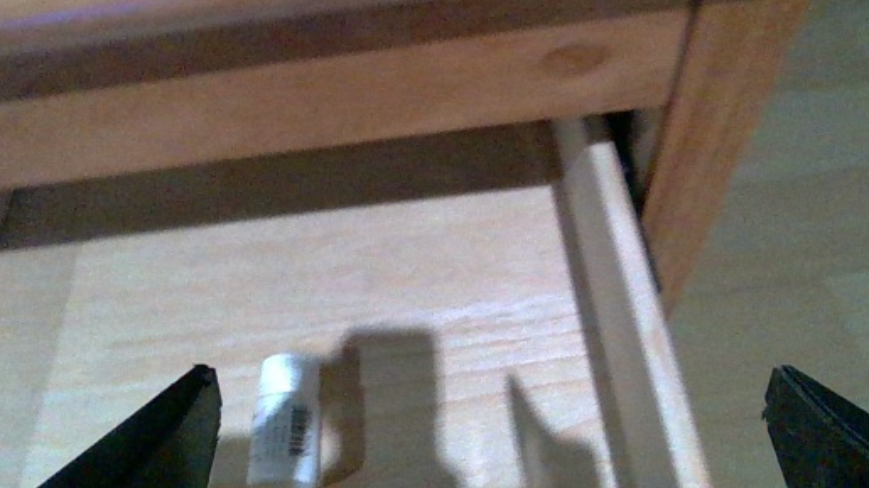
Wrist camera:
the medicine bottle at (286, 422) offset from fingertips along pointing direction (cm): 14.0
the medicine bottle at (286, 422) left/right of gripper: left
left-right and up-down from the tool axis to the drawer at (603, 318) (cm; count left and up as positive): -7.2, -12.3
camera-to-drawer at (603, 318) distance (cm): 32.2
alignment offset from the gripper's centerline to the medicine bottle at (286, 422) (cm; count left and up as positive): 7.4, -14.8
